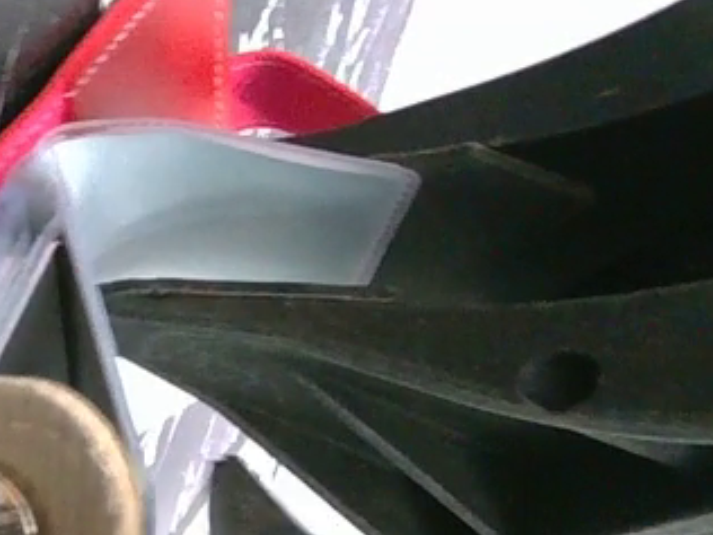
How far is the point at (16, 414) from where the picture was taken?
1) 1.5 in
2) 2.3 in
2
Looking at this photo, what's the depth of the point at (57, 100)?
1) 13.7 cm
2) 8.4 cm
1
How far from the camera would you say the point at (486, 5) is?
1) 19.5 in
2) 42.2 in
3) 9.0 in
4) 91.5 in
1
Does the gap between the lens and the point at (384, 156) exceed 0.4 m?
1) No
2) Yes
1
